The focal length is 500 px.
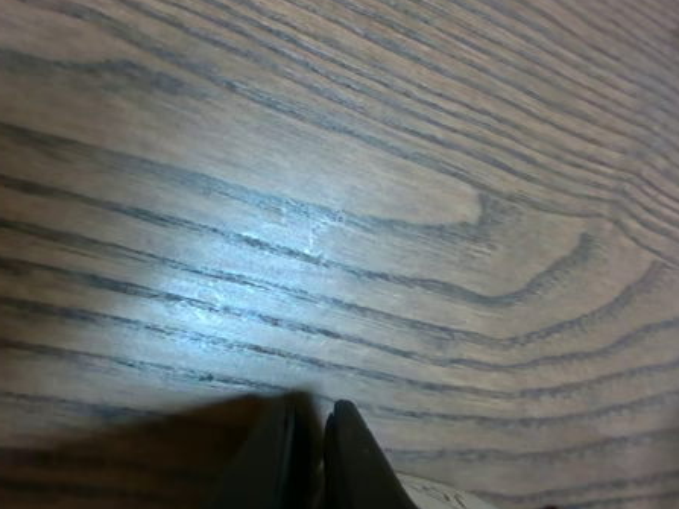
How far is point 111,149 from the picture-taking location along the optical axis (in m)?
0.084

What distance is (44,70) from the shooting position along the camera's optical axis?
8.0 cm

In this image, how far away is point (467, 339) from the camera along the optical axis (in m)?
0.119

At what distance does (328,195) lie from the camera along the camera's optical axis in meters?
0.103

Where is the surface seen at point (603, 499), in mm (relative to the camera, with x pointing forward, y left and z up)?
(138, -71, -66)

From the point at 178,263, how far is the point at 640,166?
13.4cm

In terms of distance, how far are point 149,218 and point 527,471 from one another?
10.9 cm

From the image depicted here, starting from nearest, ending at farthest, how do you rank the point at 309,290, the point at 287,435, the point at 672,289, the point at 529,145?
the point at 287,435 < the point at 309,290 < the point at 529,145 < the point at 672,289

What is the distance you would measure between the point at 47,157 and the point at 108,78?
0.018 metres

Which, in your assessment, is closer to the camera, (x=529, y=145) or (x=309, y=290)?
(x=309, y=290)

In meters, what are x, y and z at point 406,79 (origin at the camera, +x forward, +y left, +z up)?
(0.113, -0.015, 0.040)

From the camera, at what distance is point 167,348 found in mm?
88

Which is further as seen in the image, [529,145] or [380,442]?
[529,145]

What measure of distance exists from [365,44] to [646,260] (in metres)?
0.104

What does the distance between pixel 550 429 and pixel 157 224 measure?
0.109 meters

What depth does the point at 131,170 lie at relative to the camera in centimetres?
8.6

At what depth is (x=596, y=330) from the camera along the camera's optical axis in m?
0.139

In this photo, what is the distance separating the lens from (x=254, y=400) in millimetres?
95

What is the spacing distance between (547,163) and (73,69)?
0.112 m

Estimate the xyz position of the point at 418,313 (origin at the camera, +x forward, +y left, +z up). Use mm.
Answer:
(113, -17, -13)

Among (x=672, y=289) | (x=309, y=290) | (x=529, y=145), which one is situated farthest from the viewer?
(x=672, y=289)

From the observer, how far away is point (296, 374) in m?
0.099

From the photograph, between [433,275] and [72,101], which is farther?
[433,275]
